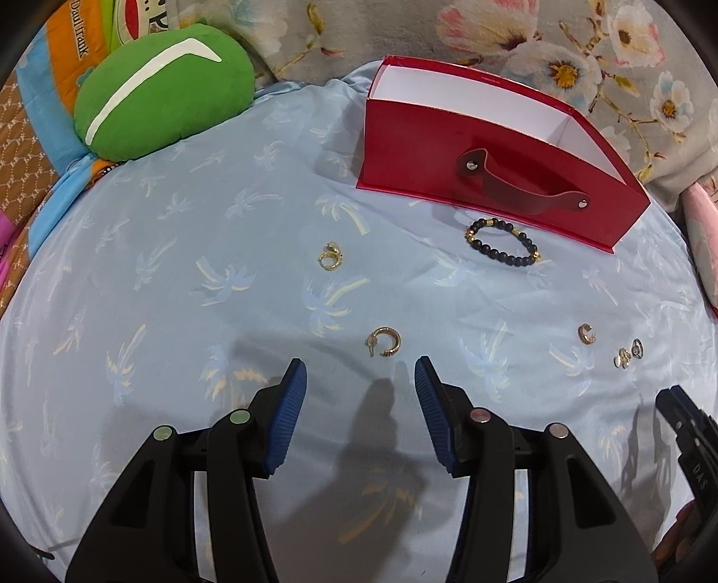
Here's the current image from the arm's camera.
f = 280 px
Of the two, the surface at column 141, row 396 and the surface at column 440, row 101, the farther is the surface at column 440, row 101.
From the camera's viewpoint, the closer of the surface at column 157, row 215 and the surface at column 576, row 162 is the surface at column 576, row 162.
From the surface at column 141, row 396 to the surface at column 389, row 403 it is 15.1 cm.
The Euclidean distance from the surface at column 576, row 162 to the surface at column 137, row 350 measures 37.6 cm.
distance from the surface at column 157, row 215 to the surface at column 440, row 101 is roughly 42.2 cm
The surface at column 137, row 350 is at a depth of 13.8 cm.
The distance between the lens and the surface at column 172, row 328 is 15.1 cm.
